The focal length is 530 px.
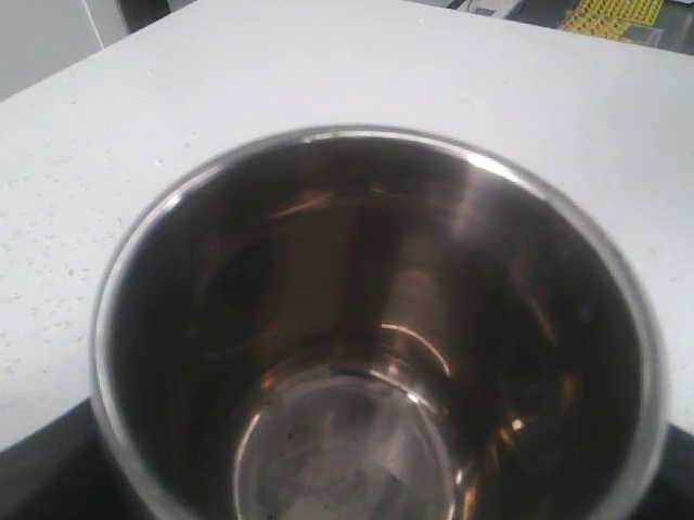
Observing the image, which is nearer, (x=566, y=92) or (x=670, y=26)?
(x=566, y=92)

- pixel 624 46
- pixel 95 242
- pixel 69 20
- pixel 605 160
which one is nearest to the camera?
pixel 95 242

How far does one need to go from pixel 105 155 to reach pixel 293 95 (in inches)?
5.66

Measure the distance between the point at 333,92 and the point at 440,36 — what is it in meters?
0.130

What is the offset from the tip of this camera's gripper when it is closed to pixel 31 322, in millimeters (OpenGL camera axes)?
(-159, -12, -152)

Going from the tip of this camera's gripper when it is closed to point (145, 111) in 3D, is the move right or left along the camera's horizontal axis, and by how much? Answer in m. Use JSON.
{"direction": "left", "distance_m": 0.155}

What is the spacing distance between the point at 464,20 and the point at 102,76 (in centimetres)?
32.7

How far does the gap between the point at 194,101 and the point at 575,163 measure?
282 mm

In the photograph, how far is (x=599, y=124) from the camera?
372mm

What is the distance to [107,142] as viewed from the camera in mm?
385

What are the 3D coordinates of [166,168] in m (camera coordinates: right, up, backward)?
(-0.119, 0.045, -0.358)

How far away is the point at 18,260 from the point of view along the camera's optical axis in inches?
11.98

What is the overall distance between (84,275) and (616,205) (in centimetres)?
30.3

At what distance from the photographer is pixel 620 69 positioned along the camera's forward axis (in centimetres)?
42.3

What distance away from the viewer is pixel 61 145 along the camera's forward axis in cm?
38.6

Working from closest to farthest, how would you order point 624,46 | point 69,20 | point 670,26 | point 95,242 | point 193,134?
1. point 95,242
2. point 193,134
3. point 624,46
4. point 69,20
5. point 670,26

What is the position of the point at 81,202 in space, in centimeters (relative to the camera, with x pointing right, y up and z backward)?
(-16.5, 2.1, -33.8)

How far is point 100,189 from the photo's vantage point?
0.346 meters

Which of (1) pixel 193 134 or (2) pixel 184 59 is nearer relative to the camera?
(1) pixel 193 134

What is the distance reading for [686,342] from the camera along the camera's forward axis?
0.806 feet

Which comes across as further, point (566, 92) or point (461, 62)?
point (461, 62)

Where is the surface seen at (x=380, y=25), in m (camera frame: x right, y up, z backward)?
(0.033, 0.197, -0.502)

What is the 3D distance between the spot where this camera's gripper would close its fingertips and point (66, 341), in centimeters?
19.8

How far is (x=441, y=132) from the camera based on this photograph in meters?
0.372

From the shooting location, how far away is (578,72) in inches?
16.70

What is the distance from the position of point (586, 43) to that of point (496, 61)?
0.083 meters
